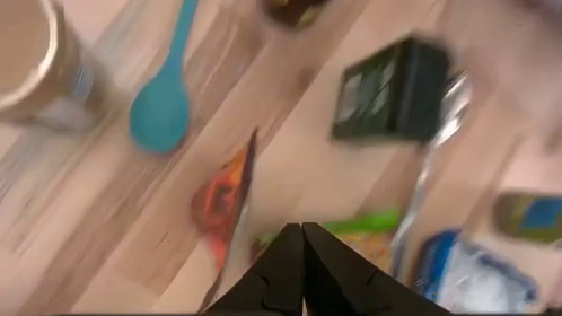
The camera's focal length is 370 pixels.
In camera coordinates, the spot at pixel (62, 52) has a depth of 135 millimetres.
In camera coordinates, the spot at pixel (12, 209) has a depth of 220 millimetres.
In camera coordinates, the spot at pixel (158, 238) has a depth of 244 millimetres.
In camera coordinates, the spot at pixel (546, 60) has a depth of 338 millimetres.
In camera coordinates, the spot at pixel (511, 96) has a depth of 328 millimetres.
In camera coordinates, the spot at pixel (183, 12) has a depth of 250 millimetres.
